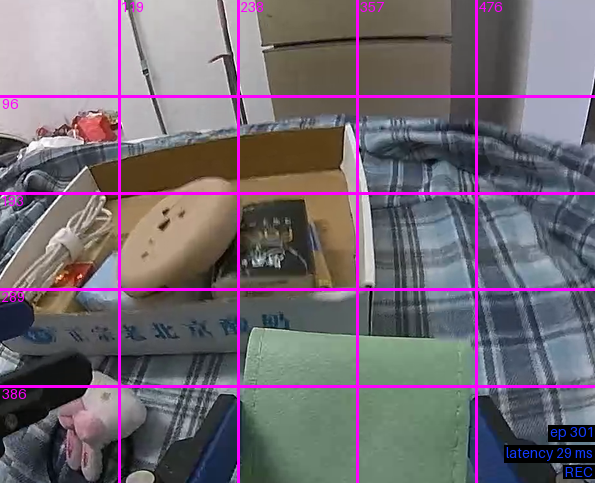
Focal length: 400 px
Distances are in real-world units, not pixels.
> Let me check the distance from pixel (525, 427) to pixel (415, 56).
Approximately 1061 mm.
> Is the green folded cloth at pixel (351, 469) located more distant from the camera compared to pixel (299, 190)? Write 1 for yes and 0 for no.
0
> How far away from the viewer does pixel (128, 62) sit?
Approximately 1607 mm.
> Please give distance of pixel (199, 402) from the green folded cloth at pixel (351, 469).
Approximately 99 mm.
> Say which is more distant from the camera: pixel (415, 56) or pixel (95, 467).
Pixel (415, 56).
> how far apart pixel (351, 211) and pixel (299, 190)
Approximately 55 mm.
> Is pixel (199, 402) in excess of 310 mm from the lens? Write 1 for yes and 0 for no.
0
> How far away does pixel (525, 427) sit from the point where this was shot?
Approximately 136 mm.
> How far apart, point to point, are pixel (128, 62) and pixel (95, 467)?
Approximately 1878 mm.
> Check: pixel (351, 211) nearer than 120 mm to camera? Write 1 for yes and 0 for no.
0
